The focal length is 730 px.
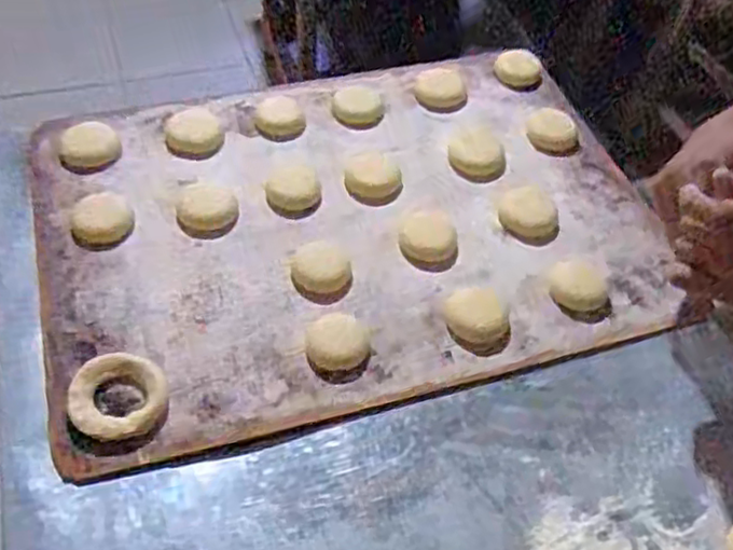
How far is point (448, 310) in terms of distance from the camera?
66.5cm

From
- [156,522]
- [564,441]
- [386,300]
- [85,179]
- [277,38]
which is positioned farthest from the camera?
[277,38]

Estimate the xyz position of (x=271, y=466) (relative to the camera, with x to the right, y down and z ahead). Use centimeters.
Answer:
(-7.4, 14.8, 56.9)

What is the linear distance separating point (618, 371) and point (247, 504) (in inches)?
13.28

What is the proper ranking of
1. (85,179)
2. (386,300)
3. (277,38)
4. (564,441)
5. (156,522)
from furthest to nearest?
(277,38), (85,179), (386,300), (564,441), (156,522)

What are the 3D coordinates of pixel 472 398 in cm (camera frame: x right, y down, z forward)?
(9.0, 10.4, 62.1)

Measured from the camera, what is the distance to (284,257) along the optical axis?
67.9 cm

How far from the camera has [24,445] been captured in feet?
1.850

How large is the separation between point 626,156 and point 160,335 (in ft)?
2.755

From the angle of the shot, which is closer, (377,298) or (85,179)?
(377,298)

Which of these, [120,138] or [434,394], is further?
[120,138]

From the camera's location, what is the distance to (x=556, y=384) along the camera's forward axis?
63.4 cm

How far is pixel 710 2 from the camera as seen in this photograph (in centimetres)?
109.1

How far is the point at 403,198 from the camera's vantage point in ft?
2.457

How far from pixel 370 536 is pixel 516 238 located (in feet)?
1.068

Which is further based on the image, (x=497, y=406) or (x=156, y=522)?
(x=497, y=406)

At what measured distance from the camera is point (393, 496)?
56.4cm

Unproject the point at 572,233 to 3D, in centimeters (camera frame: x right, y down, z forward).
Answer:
(20.6, -4.1, 73.1)

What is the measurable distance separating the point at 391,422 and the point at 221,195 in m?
0.274

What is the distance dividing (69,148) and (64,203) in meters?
0.071

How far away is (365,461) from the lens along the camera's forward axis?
58.0 cm

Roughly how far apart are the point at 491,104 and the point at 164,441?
1.732 feet

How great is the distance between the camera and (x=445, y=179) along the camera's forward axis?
0.754m
